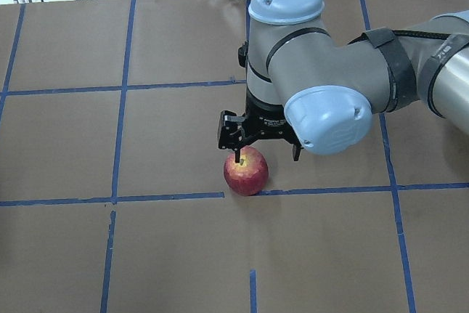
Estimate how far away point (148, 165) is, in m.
0.92
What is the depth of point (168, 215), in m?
0.87
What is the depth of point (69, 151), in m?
0.94
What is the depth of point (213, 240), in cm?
85.5
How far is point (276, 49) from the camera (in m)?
0.52
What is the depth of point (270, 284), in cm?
81.5
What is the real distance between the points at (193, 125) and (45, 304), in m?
0.41
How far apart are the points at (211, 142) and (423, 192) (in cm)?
38.5
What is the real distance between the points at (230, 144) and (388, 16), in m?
0.51
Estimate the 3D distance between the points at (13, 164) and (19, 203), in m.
0.09
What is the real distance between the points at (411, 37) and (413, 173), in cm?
42.4
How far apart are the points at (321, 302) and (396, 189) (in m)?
0.24
